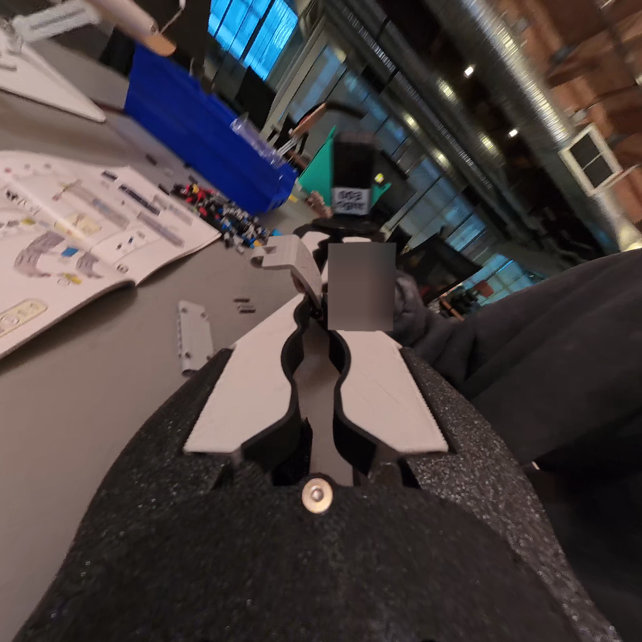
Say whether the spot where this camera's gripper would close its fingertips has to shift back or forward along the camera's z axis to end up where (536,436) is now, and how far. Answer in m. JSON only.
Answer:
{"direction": "forward", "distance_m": 0.118}

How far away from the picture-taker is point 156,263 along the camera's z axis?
23.7cm

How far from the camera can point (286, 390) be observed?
7.9 cm

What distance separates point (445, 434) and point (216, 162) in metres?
0.57

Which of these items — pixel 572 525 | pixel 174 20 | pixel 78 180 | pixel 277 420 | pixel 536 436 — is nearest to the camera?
pixel 277 420

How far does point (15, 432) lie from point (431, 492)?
170 mm

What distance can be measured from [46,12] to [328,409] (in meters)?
0.57

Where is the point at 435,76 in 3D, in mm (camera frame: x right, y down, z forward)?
(1744, -3724, 4101)

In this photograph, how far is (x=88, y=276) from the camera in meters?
0.17

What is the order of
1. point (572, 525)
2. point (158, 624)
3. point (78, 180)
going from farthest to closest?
point (78, 180) → point (572, 525) → point (158, 624)

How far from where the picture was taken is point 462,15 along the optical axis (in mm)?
2607

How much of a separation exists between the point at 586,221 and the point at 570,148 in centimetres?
111.4

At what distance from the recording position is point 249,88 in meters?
2.98

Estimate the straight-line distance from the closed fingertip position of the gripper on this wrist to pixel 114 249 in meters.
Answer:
0.18

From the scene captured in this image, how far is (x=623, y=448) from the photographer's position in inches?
8.43

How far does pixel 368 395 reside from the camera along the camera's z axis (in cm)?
7.7

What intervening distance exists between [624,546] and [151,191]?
55.1 centimetres

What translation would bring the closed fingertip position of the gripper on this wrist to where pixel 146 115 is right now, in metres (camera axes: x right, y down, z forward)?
(-0.299, -0.339, 0.309)

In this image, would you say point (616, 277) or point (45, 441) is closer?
point (45, 441)

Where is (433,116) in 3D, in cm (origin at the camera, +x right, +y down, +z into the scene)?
(197.4, -358.3, 471.2)

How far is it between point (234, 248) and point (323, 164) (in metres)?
1.21

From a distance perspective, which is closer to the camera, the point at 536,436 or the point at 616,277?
the point at 536,436

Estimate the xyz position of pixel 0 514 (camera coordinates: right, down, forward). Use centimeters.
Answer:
(-12.1, 7.3, 10.1)

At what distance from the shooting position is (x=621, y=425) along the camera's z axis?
0.23 meters

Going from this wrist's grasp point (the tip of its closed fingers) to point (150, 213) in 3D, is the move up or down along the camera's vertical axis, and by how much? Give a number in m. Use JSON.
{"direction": "up", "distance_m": 0.103}

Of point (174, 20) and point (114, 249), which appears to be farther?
point (174, 20)

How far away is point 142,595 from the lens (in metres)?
0.04
